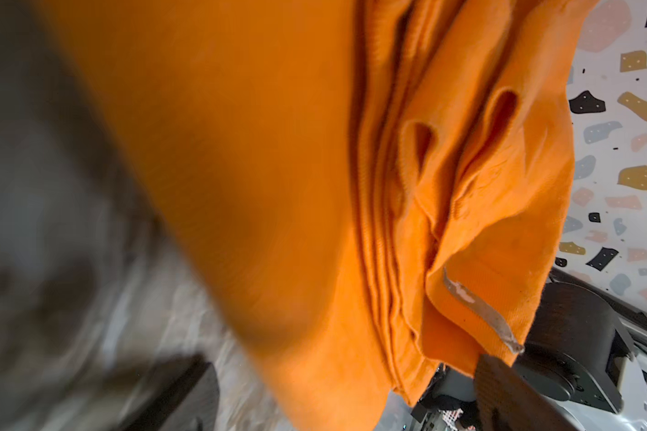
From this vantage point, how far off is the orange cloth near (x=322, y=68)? 0.073 m
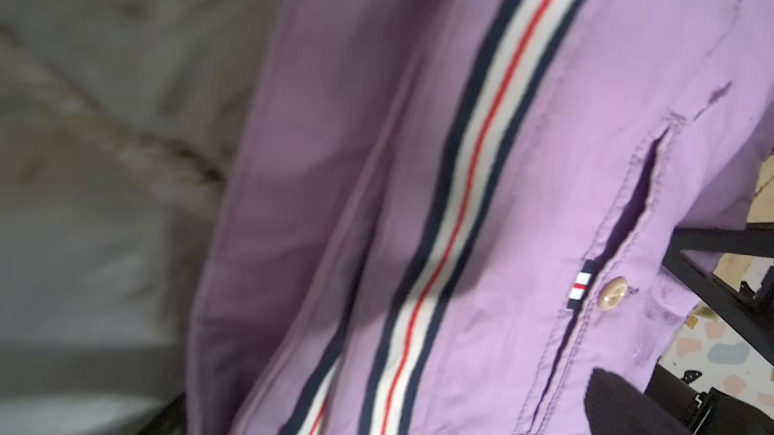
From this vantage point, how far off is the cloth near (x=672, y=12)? 0.093 m
